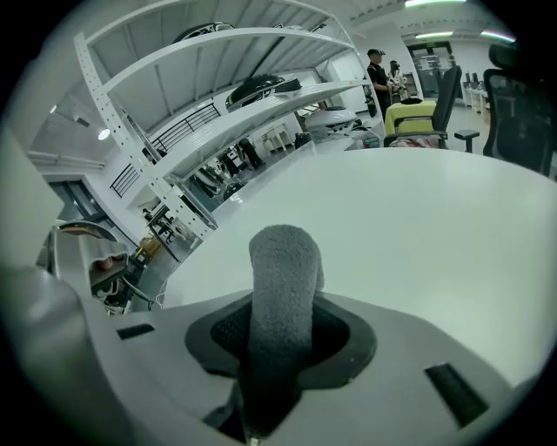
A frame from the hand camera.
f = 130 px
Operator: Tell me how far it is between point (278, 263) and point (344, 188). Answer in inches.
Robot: The direct distance between point (278, 263) and point (344, 188) works out to 7.6 inches.
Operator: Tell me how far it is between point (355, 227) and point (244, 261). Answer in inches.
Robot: The direct distance between point (355, 227) and point (244, 261) works out to 6.5 inches.
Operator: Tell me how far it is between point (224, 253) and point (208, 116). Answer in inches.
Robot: The direct distance between point (224, 253) and point (208, 116) works out to 276.8 inches.
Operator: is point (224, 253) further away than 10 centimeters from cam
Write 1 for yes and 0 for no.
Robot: 1
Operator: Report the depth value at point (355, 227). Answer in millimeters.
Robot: Relative to the camera, point (355, 227) sits at a depth of 143 millimeters.
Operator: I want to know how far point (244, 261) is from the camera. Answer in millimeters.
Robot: The distance from the camera to point (244, 261) is 200 millimeters.
